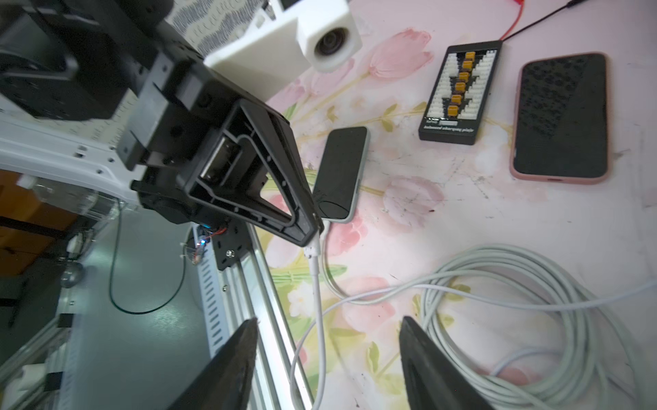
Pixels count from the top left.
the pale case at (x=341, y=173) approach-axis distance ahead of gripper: 0.266 m
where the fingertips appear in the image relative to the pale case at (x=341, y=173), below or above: below
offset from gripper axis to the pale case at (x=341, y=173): right: 0.022 m, down: 0.033 m
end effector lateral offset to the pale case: right: 0.022 m
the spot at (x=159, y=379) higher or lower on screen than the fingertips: lower
